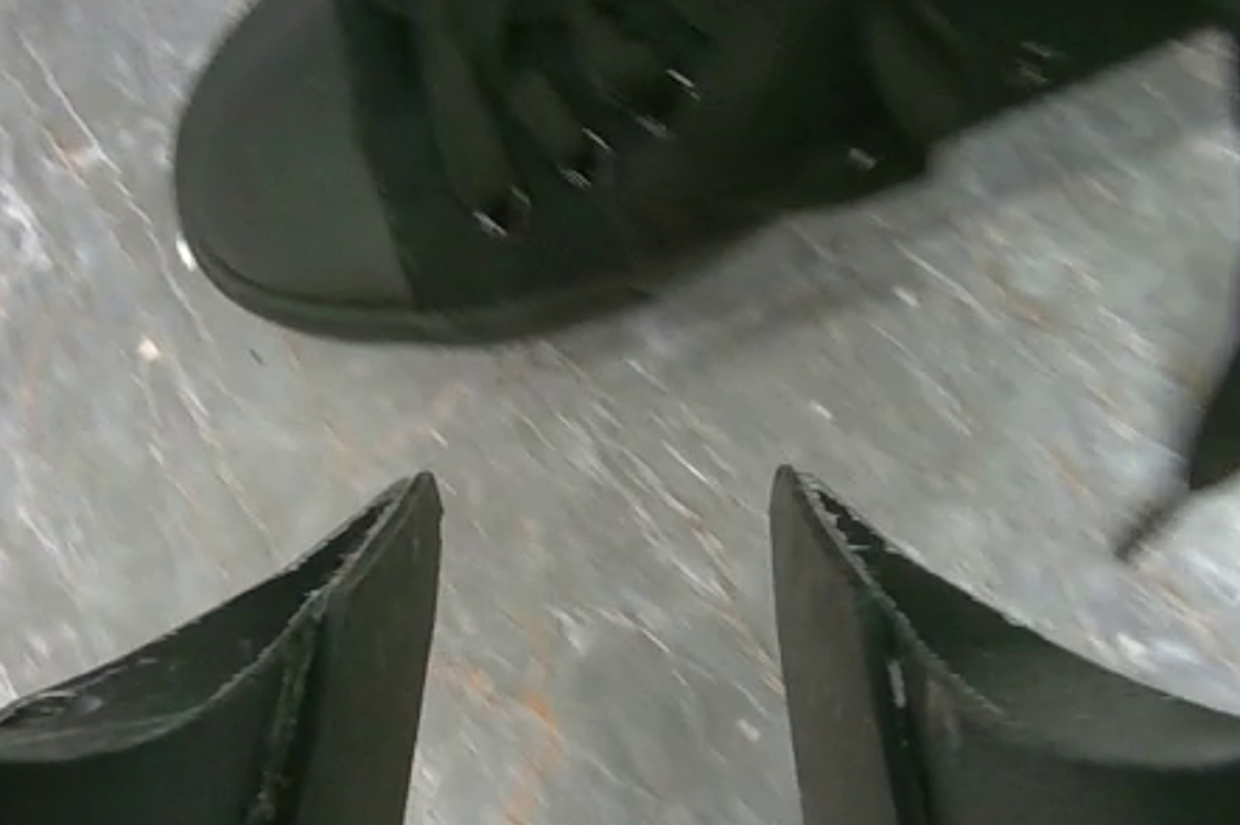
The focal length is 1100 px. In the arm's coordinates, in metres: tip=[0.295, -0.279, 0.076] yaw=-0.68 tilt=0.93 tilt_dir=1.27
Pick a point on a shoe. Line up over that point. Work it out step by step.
Shoe: pixel (698, 4)
Where the gripper would land: (758, 450)
Gap right in the image ~ 0.008 m, after correcting for the viewing angle (in raw pixels, the point is left of the landing spot)
Gap up in the image ~ 0.068 m
Image right, in the arm's axes = (cos(yaw), sin(yaw)) = (cos(-0.68), sin(-0.68)) = (0.778, -0.629)
Image up, in the arm's axes = (-sin(yaw), cos(yaw)) = (0.629, 0.778)
Move = gap right * image right + gap up * image up = 0.008 * (0.778, -0.629) + 0.068 * (0.629, 0.778) = (0.049, 0.048) m
Target = tip + move = (0.295, -0.279) + (0.049, 0.048) = (0.344, -0.231) m
Distance to move = sqrt(0.049**2 + 0.048**2) = 0.069 m
Lined up before the move (within 0.02 m)? 0.069 >= 0.02, so no
